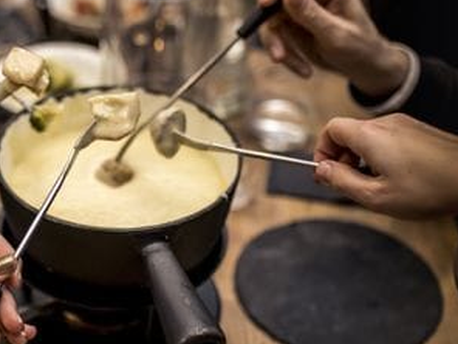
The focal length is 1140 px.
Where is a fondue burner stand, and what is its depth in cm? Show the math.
Position in the image: (102, 337)
Opposite edges: (5, 343), (218, 316)
Size in pixels = √((218 - 5)² + (343 - 316)²) = 215 px
Actual size ≈ 18.7 cm
Depth = focal length · actual size / size in pixels = 1140 · 18.7 / 215 = 99.2 cm
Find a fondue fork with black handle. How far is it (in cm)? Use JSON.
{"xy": [242, 33], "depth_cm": 105.8}
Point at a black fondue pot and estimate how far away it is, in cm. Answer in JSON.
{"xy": [133, 253], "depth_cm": 87.8}
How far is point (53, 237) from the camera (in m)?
0.896
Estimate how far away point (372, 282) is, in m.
1.089
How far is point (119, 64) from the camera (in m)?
1.296
